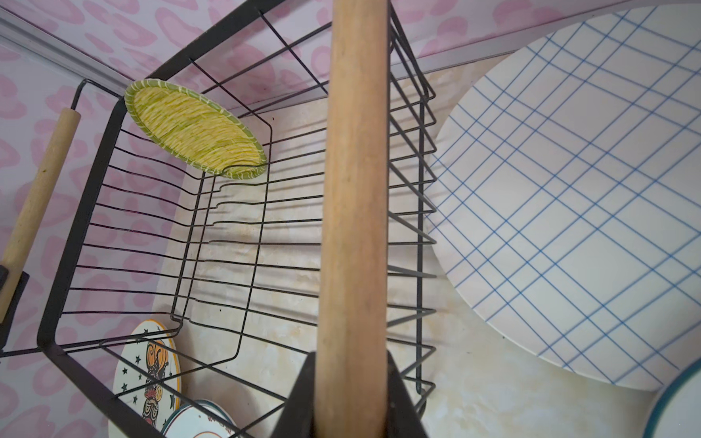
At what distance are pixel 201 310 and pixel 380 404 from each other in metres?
0.44

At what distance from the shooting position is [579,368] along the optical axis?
0.18 metres

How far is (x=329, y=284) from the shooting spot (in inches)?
2.65

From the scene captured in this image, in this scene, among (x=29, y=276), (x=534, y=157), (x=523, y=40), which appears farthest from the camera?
(x=29, y=276)

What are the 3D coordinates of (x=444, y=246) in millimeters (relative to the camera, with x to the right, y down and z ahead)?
(85, 24, 244)

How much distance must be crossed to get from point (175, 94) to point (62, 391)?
1.815ft

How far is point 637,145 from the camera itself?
0.20 metres

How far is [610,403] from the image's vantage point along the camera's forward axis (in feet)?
0.59

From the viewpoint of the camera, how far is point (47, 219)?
0.44m

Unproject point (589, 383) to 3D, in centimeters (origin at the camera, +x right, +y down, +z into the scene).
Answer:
(16.4, 10.6, 18.8)

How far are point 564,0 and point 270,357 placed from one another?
0.46 m

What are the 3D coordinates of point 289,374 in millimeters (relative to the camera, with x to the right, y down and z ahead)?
(-72, 172, 314)

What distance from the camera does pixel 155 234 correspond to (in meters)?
0.57

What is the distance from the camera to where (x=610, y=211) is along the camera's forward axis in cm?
19.5

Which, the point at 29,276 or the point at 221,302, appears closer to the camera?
the point at 221,302

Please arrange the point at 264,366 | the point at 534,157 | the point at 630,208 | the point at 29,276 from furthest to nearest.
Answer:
1. the point at 29,276
2. the point at 264,366
3. the point at 534,157
4. the point at 630,208

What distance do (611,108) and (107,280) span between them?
76.3cm

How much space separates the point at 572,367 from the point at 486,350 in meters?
0.05

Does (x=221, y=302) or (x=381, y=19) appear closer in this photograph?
(x=381, y=19)

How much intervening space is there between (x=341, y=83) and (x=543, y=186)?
21.3 cm

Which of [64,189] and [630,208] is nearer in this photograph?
[630,208]

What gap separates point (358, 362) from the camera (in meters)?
0.06

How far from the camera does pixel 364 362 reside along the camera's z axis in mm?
63
